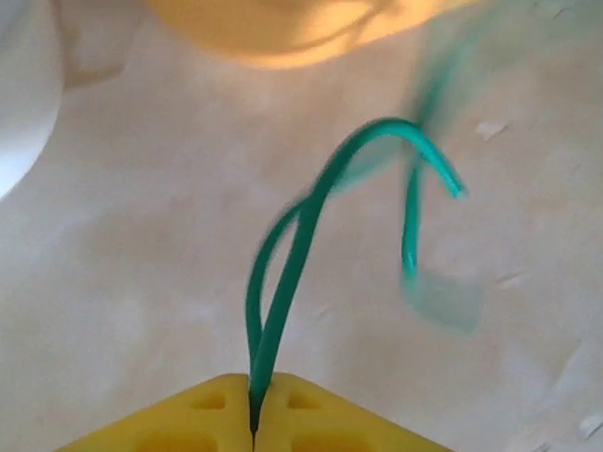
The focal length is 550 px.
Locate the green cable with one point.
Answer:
(300, 230)

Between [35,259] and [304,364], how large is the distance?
0.068m

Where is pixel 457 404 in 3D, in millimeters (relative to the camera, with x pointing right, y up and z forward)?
(37, -43, 136)

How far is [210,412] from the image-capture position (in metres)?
0.077

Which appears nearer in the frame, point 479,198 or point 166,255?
point 166,255

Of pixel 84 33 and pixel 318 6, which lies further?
pixel 84 33

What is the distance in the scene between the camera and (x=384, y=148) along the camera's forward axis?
15.1cm

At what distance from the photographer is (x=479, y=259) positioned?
148 millimetres

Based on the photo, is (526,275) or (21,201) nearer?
(21,201)

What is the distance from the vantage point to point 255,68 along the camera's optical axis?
0.487 ft

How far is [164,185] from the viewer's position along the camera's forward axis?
13.4 cm

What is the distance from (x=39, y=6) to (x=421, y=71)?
0.372 ft

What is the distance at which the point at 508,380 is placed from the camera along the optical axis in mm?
141

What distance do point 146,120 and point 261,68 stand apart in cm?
3.5

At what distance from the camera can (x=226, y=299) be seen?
0.130 meters

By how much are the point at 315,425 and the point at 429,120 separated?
105mm

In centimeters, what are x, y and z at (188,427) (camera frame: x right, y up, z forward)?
(-1.5, -2.7, 7.2)

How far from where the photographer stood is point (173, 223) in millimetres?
132
